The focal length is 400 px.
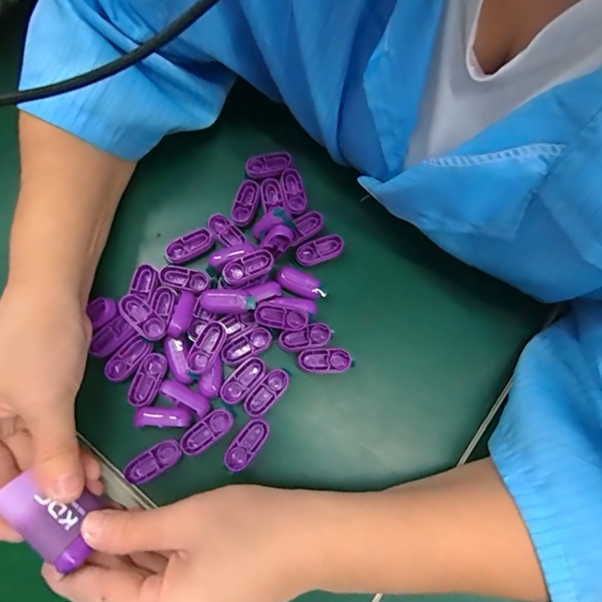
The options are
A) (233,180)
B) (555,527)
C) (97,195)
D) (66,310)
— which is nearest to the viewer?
(555,527)

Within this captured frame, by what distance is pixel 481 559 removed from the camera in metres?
0.190

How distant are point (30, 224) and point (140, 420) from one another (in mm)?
129

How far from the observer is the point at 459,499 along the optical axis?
0.655ft

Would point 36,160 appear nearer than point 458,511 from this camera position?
No

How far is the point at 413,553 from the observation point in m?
0.194

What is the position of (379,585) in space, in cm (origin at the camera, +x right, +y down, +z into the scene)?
(3.9, 14.2, 19.8)

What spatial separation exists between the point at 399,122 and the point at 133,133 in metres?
0.167

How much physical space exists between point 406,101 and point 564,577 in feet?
0.780

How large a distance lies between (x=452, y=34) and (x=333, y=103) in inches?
2.64

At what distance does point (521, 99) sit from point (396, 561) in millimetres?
229

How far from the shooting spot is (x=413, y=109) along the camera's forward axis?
0.206 metres

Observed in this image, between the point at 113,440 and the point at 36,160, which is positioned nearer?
the point at 36,160

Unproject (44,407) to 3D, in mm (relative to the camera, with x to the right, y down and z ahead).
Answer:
(-126, 52, 195)

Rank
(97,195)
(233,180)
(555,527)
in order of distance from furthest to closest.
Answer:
(233,180)
(97,195)
(555,527)

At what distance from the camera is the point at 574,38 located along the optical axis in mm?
167

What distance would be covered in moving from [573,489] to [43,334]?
273 millimetres

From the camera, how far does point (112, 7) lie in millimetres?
228

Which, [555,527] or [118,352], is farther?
[118,352]

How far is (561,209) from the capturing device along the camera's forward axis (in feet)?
0.567

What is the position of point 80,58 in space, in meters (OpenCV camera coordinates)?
(-0.129, -0.142, 0.234)

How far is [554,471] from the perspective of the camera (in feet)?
0.649

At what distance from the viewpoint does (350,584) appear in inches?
7.74
